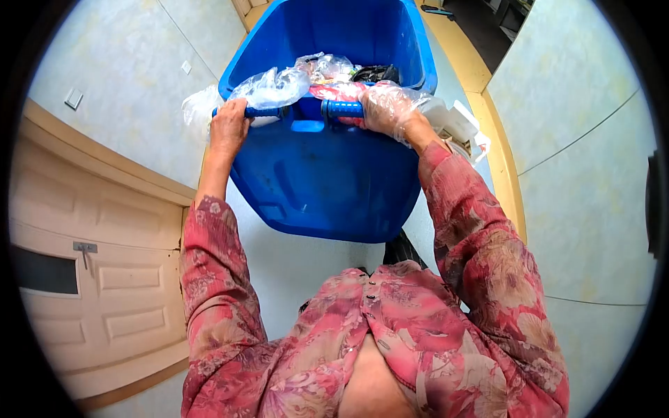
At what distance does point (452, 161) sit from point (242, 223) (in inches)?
51.59

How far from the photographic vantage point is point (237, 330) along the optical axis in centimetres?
19.3

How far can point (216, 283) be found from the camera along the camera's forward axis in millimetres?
221

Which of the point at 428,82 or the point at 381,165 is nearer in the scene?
the point at 428,82

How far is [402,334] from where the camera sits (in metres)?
0.185

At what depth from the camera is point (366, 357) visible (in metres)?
0.170

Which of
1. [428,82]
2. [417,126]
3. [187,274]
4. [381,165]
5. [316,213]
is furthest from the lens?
[316,213]

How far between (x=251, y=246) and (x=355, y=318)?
4.167 ft

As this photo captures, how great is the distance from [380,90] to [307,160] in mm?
295

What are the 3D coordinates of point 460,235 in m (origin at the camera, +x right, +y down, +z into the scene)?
(0.167, 0.042, 0.251)

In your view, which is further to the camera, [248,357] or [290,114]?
[290,114]

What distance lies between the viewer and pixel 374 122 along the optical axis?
322 millimetres

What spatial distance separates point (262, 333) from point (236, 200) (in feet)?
3.776

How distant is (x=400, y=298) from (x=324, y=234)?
0.638 metres

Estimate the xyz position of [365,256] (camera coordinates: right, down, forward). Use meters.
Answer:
(0.179, 0.312, 1.275)

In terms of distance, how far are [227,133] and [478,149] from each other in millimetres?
586

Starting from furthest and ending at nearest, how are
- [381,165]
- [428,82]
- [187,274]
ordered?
[381,165] > [428,82] > [187,274]

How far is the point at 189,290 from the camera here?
0.695 ft

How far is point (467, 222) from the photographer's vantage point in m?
0.231

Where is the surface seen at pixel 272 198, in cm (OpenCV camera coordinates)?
(-23.0, -2.5, 75.5)

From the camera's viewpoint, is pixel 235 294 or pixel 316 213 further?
pixel 316 213

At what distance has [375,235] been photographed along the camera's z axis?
0.868 m

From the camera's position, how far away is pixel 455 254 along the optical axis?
0.779 feet
